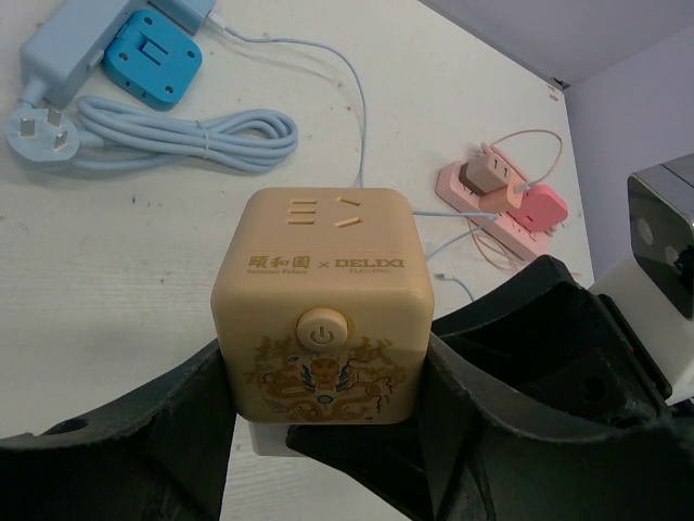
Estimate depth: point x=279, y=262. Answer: Approximately 107 millimetres.
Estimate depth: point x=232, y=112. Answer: Approximately 373 millimetres.
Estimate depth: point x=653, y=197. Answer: Approximately 131 millimetres.
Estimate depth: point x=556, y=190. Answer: Approximately 722 millimetres.
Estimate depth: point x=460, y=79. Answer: Approximately 603 millimetres.
